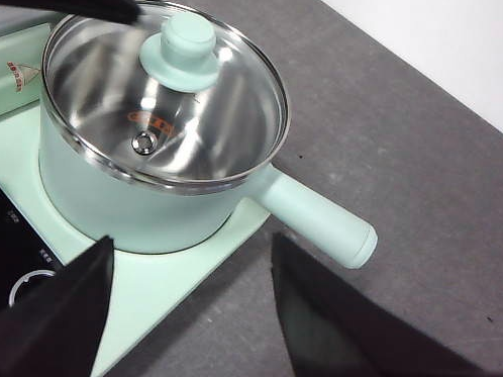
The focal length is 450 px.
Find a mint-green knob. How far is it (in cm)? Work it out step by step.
Location: (178, 57)
Opposite edges: (159, 81), (213, 29)
Span in pixels = sqrt((213 - 159)**2 + (81 - 29)**2) = 75 px
True span ~ 4.3 cm
Depth = focal length * true span / span in pixels = 450 * 4.3 / 75 = 25.8 cm
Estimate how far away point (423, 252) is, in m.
0.454
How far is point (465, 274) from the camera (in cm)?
45.1
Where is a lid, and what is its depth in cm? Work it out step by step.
Location: (115, 77)
Opposite edges: (44, 66), (288, 126)
Span in pixels = sqrt((288 - 44)**2 + (126 - 66)**2) = 251 px
True span ~ 15.3 cm
Depth = focal length * true span / span in pixels = 450 * 15.3 / 251 = 27.4 cm
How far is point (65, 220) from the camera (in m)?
0.306
